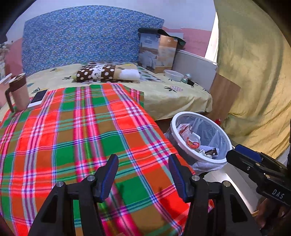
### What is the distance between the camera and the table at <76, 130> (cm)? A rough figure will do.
~24 cm

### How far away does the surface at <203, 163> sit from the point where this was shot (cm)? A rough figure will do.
~25 cm

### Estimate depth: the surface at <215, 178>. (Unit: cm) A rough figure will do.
~76 cm

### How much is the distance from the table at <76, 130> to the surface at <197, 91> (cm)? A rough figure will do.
~104 cm

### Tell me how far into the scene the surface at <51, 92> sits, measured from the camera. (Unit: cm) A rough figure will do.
~34 cm

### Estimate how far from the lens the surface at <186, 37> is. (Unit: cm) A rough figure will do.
~104 cm

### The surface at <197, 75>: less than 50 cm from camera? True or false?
false

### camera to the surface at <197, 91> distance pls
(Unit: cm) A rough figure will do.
~95 cm

